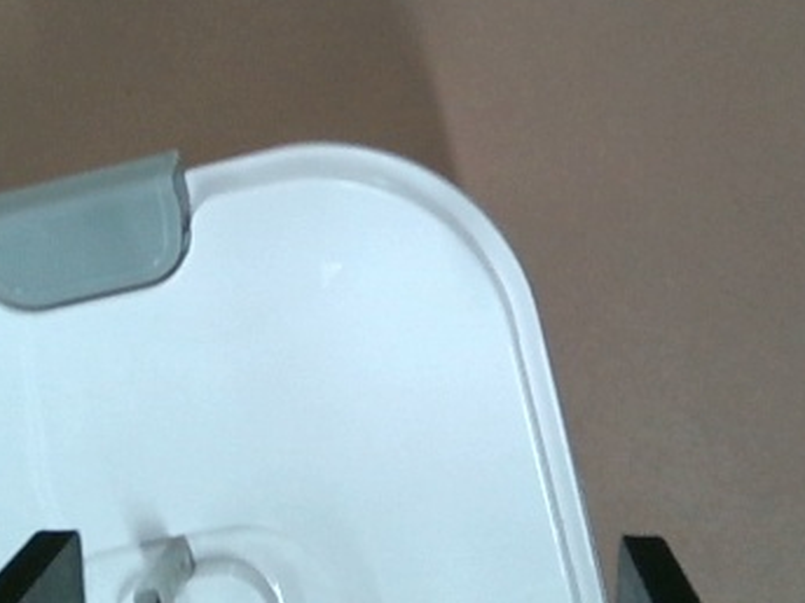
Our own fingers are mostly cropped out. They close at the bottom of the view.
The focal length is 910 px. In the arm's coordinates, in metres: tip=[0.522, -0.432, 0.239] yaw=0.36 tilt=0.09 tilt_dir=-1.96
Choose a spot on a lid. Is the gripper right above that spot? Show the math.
Lid: pixel (298, 442)
Going straight down, the gripper lands at: (390, 414)
Gap right in the picture: about -0.026 m
Gap up in the picture: about -0.009 m
Picture right, in the arm's axes = (cos(yaw), sin(yaw)) = (cos(0.36), sin(0.36)) = (0.936, 0.352)
Picture up, in the arm's axes = (-sin(yaw), cos(yaw)) = (-0.352, 0.936)
Move = gap right * picture right + gap up * picture up = -0.026 * (0.936, 0.352) + (-0.009) * (-0.352, 0.936) = (-0.021, -0.018) m
New position = tip + move = (0.522, -0.432) + (-0.021, -0.018) = (0.501, -0.450) m
Length of the move = sqrt((-0.021)^2 + (-0.018)^2) = 0.028 m
Lined up (within 0.02 m)? 0.028 >= 0.02, so no
